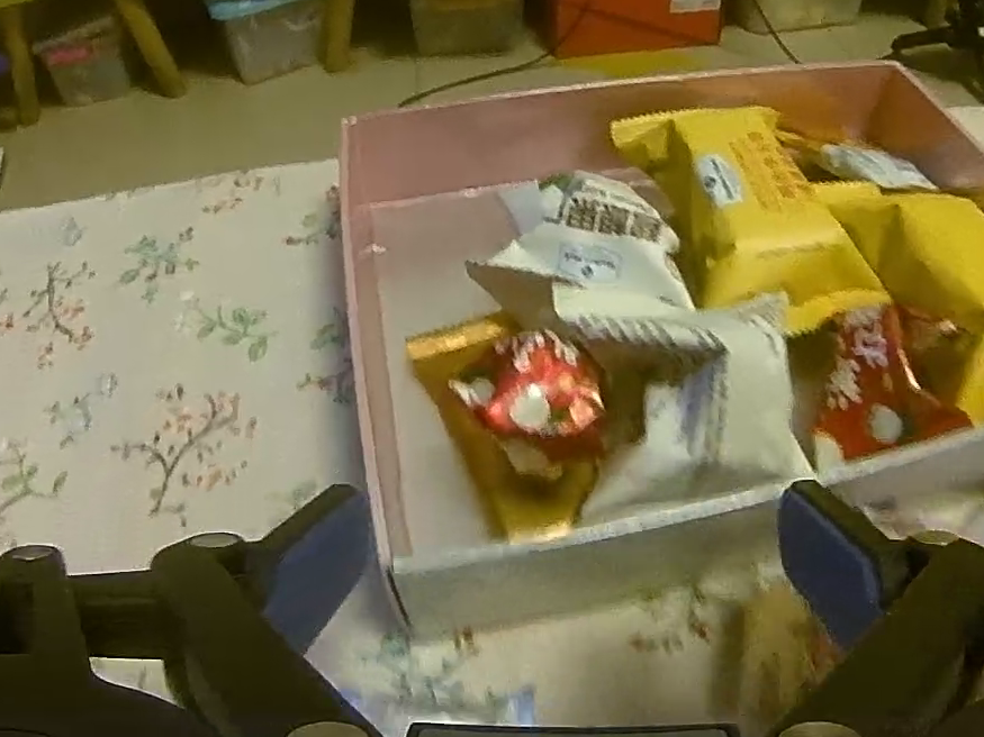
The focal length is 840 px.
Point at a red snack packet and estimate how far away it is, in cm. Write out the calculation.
Location: (533, 394)
Endpoints: (499, 438), (593, 359)
Span in the image = √((593 - 499)² + (438 - 359)²) = 123 px
True span ≈ 3.4 cm
Distance = focal length · true span / span in the image = 840 · 3.4 / 123 = 23.2 cm
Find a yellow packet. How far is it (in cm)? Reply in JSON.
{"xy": [752, 223], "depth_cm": 28.2}
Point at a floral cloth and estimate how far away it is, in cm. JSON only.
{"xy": [102, 380], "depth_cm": 28.4}
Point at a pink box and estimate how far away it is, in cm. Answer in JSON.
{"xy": [427, 176], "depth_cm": 34.7}
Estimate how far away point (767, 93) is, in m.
0.362
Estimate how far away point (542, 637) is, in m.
0.225
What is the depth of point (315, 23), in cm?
100.5
